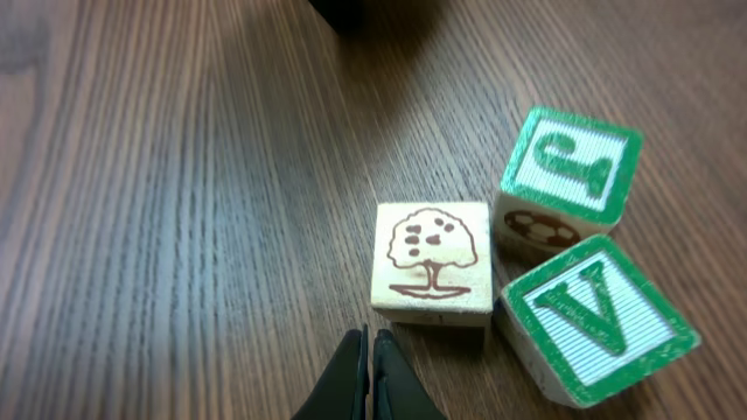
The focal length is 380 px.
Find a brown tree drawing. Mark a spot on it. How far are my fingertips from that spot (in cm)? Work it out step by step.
Where the fingertips would meet: pixel (369, 347), depth ≈ 9.5 cm
Brown tree drawing: pixel (432, 244), depth ≈ 9.8 cm
Forward = object depth - fingertip depth = 9.8 - 9.5 = 0.3 cm
Right of the fingertips ≈ 1.6 cm
Down from the fingertips ≈ -2.6 cm
Straight-line distance = √(forward² + right² + down²) = √(0.3² + 1.6² + (-2.6)²) = 3.1 cm
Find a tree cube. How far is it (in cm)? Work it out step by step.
Position in the image: (432, 279)
Edges: (374, 264), (490, 264)
Size in pixels = 490 - 374 = 116 px
Real size ≈ 2.9 cm
Depth = focal length · real size / size in pixels = 380 · 2.9 / 116 = 9.5 cm
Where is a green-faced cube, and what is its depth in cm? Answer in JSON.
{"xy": [595, 330], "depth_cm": 8.3}
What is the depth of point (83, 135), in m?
0.191
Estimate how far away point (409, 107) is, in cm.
15.4
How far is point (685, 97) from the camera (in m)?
0.130
